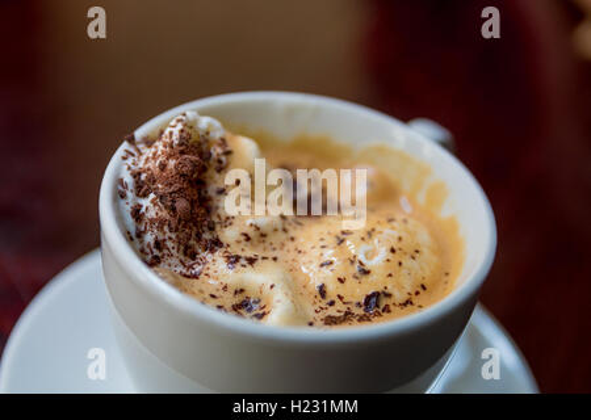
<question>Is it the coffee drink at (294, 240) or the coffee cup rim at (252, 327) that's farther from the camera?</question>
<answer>The coffee drink</answer>
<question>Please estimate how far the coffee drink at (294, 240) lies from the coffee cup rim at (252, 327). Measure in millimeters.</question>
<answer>Roughly 46mm</answer>
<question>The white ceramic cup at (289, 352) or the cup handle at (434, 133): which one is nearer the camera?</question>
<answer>The white ceramic cup</answer>
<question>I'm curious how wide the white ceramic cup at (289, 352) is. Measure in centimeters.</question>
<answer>Roughly 8.3cm</answer>
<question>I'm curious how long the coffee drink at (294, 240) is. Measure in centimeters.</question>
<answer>Roughly 8.4cm</answer>
